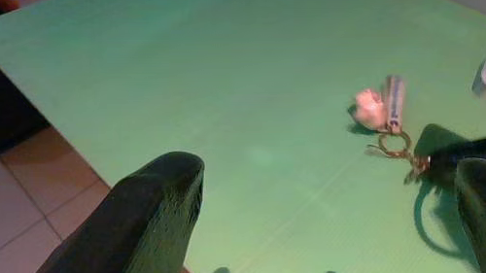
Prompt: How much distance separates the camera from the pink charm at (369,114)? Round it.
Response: Around 35cm

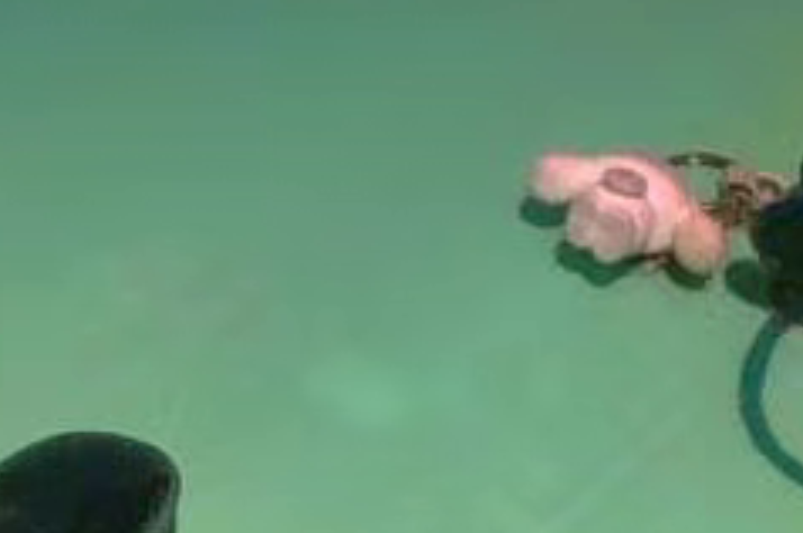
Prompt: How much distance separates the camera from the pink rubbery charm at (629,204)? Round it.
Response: Around 35cm

